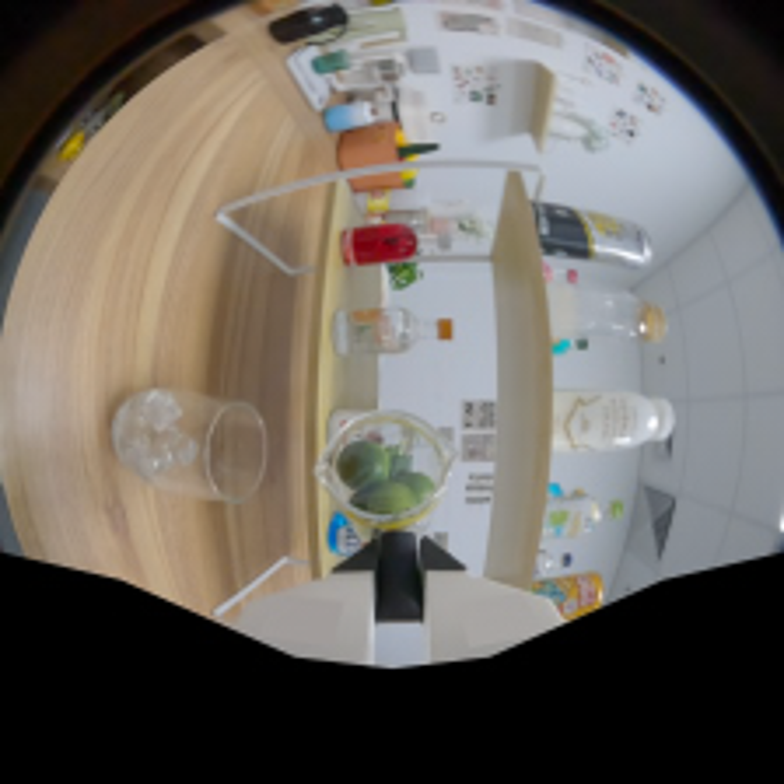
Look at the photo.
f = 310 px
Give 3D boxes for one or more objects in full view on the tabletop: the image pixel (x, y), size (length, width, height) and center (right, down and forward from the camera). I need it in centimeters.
clear glass cup: [176, 439]; [6.4, 6.4, 13.6]; [-15.8, 3.4, 17.1] cm

